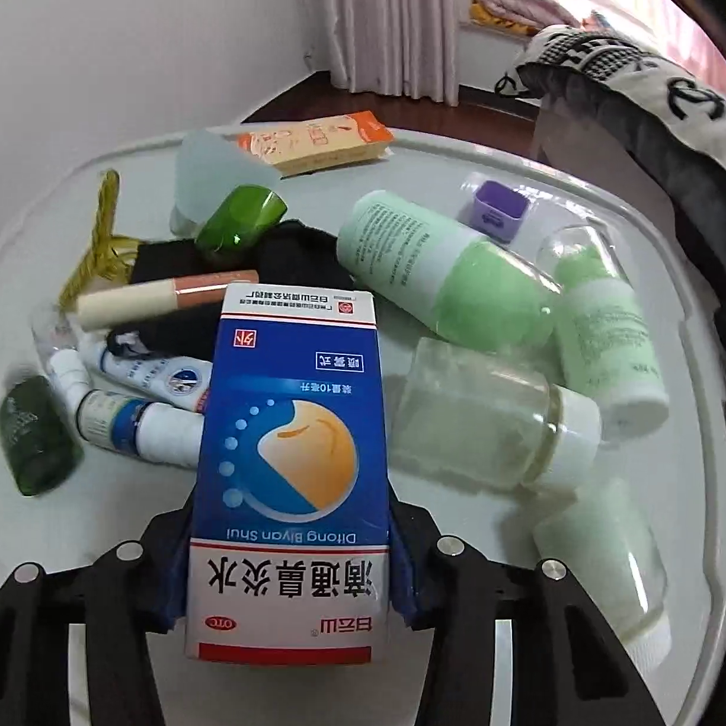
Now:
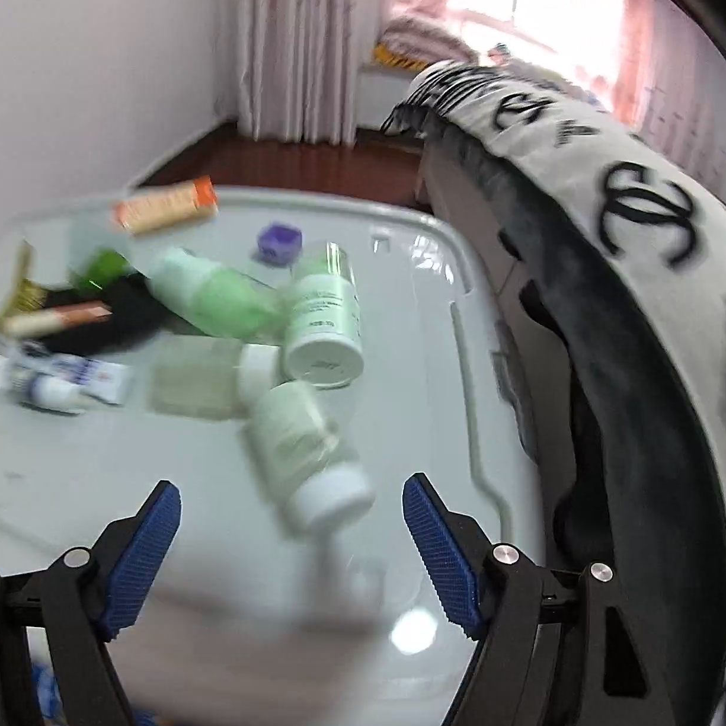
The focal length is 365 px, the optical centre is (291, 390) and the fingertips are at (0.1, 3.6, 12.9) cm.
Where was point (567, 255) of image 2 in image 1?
out of view
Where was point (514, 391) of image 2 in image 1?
out of view
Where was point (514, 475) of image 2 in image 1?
out of view
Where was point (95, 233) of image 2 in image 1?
[225, 167]
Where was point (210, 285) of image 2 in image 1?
[466, 266]
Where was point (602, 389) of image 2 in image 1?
out of view
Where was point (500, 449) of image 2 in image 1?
out of view
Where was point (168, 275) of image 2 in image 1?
[378, 236]
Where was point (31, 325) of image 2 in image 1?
[127, 306]
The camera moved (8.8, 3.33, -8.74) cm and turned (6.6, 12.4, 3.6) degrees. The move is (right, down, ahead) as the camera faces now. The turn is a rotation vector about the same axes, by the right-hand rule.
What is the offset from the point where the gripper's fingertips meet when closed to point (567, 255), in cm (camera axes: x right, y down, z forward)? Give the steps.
Match in image 1: out of view, so can't triangulate
Depth by eye ≈ 19.1 cm
Right of the camera ≈ 19.7 cm
Down from the camera ≈ -9.6 cm
From the fingertips = (right, down, depth) - fingertips = (19.7, -9.6, 19.1) - (0.1, 3.6, 12.9) = (19.6, -13.2, 6.2) cm
Between the fingers? no
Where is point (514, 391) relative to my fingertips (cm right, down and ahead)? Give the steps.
Match in image 1: out of view, so can't triangulate
Depth by eye ≈ 21.8 cm
Right of the camera ≈ 15.4 cm
Down from the camera ≈ 0.0 cm
From the fingertips = (right, down, depth) - fingertips = (15.4, 0.0, 21.8) - (0.1, 3.6, 12.9) = (15.3, -3.6, 8.9) cm
Between the fingers? no
